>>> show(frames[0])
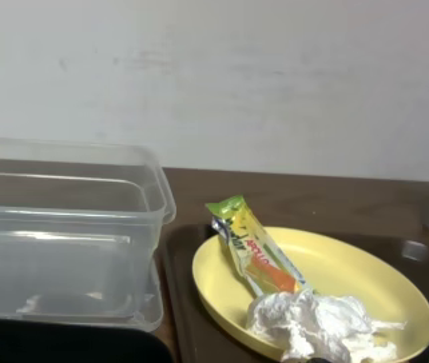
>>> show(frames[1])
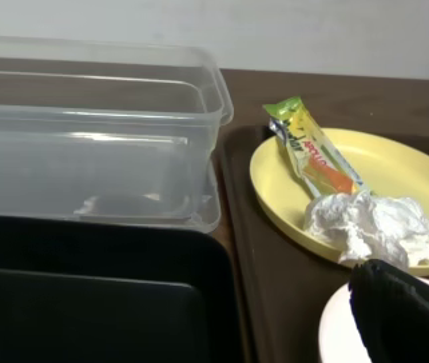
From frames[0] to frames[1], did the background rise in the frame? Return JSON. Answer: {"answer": "yes"}
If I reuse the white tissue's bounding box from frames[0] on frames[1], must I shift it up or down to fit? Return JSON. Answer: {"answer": "up"}
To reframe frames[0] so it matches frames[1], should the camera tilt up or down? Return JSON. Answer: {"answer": "down"}
